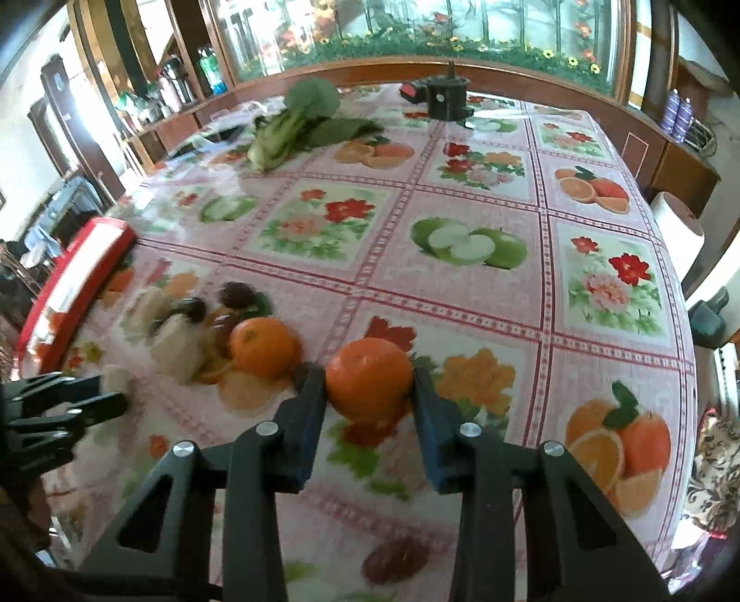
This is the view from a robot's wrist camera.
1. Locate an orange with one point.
(x=369, y=379)
